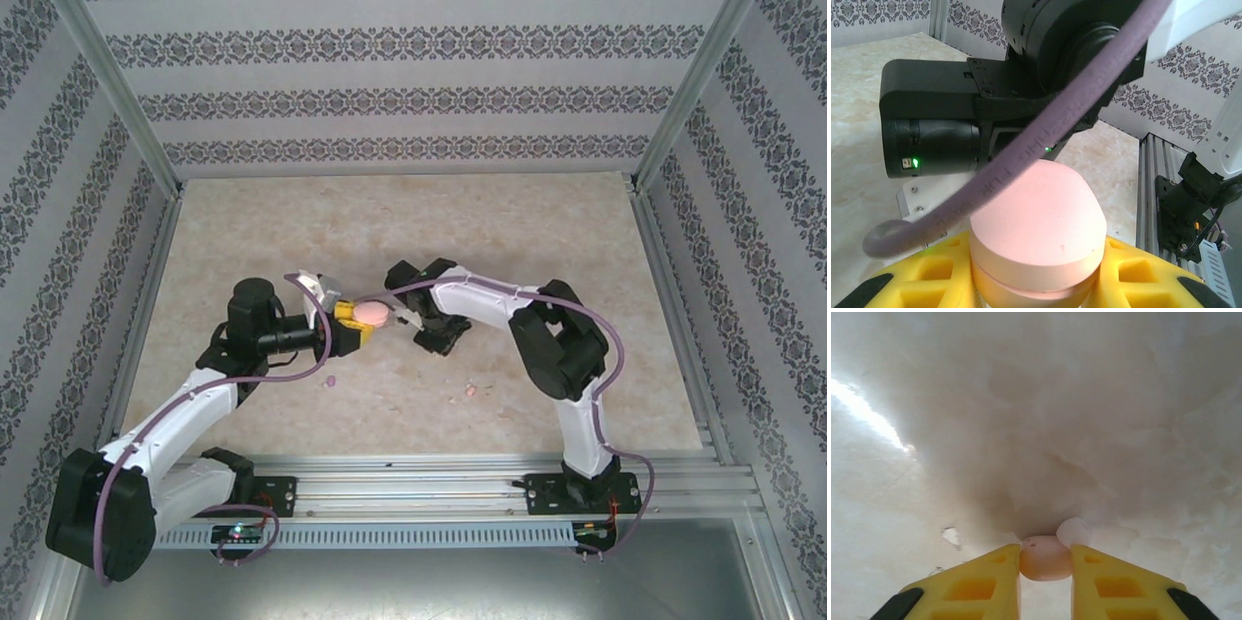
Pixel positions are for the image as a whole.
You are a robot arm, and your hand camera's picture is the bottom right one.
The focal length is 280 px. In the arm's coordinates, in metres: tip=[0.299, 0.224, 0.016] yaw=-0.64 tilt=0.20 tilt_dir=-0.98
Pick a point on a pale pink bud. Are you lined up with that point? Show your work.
Pale pink bud: at (1044, 561)
Going straight down, the gripper lands at: (1046, 558)
Offset right in the image ≈ -0.002 m
Offset up in the image ≈ 0.002 m
Image right, in the arm's axes = (cos(yaw), sin(yaw)) = (cos(-0.64), sin(-0.64)) = (0.802, -0.597)
Image up, in the arm's axes = (-sin(yaw), cos(yaw)) = (0.597, 0.802)
Move = offset right × image right + offset up × image up = -0.002 × (0.802, -0.597) + 0.002 × (0.597, 0.802) = (0.000, 0.003) m
Goal = tip + move = (0.299, 0.224) + (0.000, 0.003) = (0.299, 0.227) m
Length of the move = √(0.000² + 0.003²) = 0.003 m
Lined up (within 0.02 m)? 0.003 < 0.02, so yes
